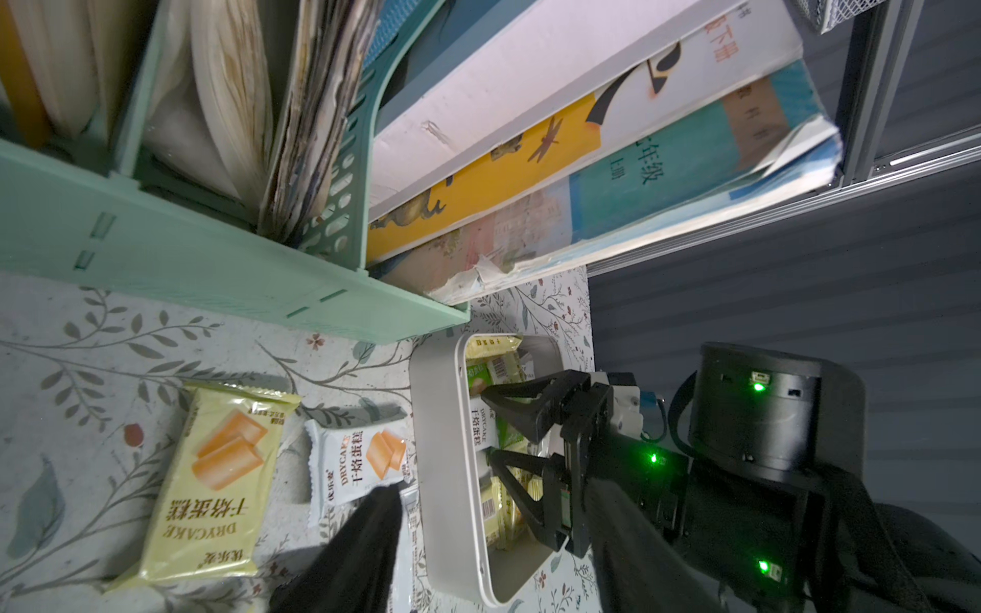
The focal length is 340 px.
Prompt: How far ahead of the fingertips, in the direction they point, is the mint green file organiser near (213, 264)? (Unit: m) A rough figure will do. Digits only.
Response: 0.07

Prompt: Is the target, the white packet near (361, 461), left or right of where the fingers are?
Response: left

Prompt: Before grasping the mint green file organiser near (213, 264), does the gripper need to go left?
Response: Yes.

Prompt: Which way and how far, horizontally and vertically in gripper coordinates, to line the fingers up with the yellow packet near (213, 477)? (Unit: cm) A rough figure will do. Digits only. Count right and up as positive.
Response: -13, -5

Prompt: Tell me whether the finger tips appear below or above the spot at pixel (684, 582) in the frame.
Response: Above.

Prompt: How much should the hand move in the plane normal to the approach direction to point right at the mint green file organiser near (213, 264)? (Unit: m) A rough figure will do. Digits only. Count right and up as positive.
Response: -0.11, 0.04

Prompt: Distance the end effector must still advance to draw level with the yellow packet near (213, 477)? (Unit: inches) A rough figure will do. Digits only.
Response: 2

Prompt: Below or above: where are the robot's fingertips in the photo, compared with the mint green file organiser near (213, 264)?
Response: Below.

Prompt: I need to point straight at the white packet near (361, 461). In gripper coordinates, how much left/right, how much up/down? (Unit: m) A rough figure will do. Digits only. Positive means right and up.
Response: -0.08, -0.09

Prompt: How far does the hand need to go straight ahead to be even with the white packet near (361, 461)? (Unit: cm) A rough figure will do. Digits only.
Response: 9

